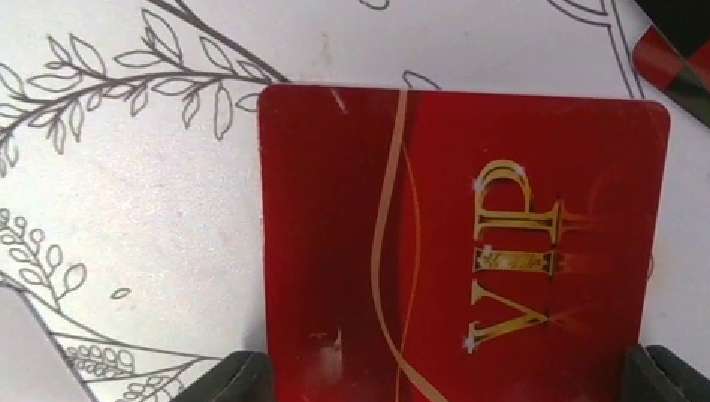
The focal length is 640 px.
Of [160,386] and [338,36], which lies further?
[160,386]

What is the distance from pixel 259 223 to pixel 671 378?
5.6 cm

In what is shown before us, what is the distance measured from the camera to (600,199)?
0.080 metres

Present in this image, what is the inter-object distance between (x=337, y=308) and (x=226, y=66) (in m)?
0.036

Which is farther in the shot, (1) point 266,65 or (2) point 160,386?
(2) point 160,386

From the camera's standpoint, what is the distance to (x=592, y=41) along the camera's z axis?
0.073 metres

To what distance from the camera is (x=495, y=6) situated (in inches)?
2.88

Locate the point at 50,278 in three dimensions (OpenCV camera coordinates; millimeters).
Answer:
(-41, 10, 95)

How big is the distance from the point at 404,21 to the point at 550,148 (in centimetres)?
2.4

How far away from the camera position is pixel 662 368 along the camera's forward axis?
0.080 metres

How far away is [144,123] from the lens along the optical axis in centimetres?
8.4

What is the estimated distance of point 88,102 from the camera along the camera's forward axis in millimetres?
84

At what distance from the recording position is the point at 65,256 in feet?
0.306

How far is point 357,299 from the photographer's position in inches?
3.54

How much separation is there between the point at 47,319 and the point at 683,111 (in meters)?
0.091

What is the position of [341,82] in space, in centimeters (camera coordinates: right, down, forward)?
(-0.1, -1.5, 7.9)

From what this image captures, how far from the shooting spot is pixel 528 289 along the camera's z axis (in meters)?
0.086

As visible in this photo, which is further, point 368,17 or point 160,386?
point 160,386

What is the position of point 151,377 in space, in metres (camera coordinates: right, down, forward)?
(-0.029, 0.025, 0.099)

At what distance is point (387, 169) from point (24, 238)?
0.164 feet

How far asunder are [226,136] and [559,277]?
1.87 inches
